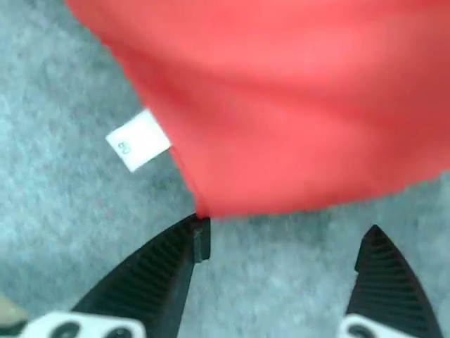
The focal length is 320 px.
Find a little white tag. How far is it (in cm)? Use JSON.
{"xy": [138, 139], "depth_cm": 13.4}
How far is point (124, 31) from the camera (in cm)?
11.9
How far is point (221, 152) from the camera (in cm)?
13.8
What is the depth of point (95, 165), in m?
0.140
